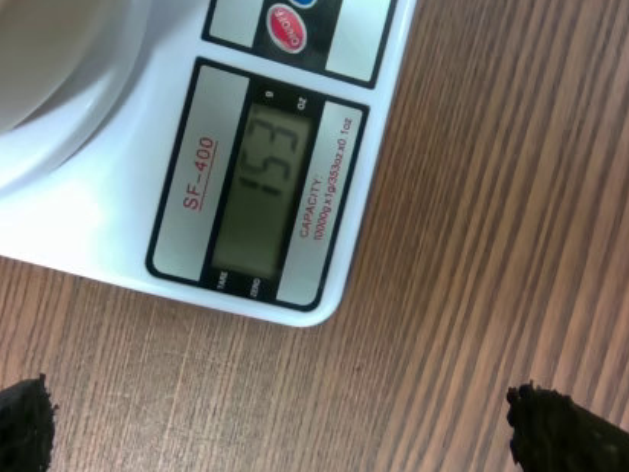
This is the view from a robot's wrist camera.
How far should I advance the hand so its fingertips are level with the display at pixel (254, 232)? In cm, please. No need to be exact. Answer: The display at pixel (254, 232) is 7 centimeters ahead.
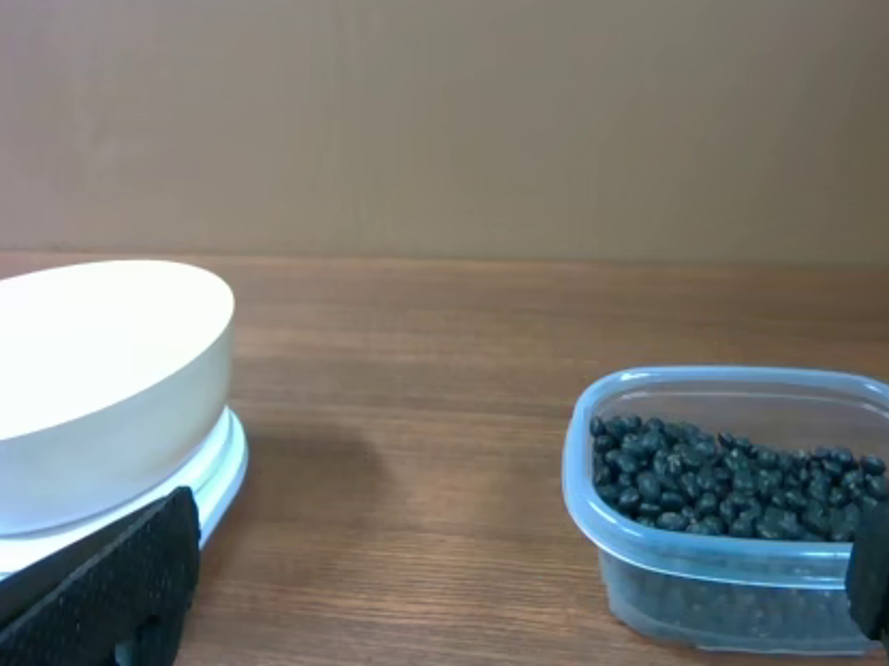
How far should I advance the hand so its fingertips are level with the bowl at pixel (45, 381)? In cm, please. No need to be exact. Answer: The bowl at pixel (45, 381) is 25 centimeters ahead.
